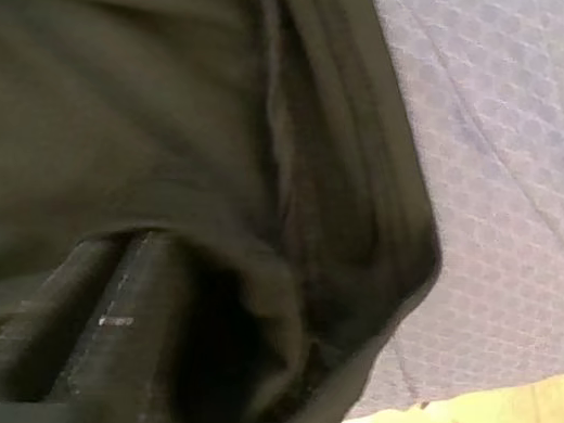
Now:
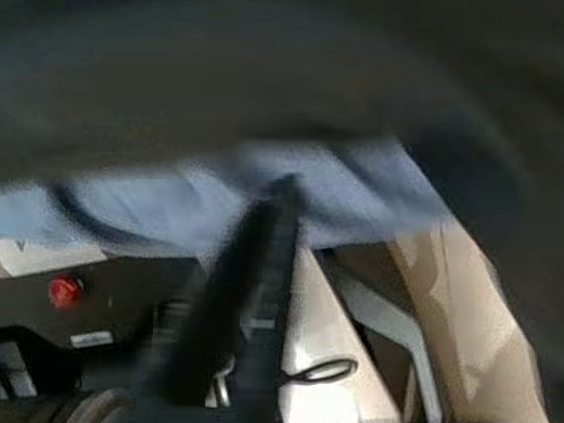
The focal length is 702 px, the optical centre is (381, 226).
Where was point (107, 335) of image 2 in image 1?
out of view
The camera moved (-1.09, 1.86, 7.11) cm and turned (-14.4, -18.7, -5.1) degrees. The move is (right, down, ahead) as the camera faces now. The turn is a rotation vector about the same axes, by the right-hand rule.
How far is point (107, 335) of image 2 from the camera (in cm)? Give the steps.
Same point in image 1: out of view, so can't triangulate
Depth by eye: about 65.1 cm
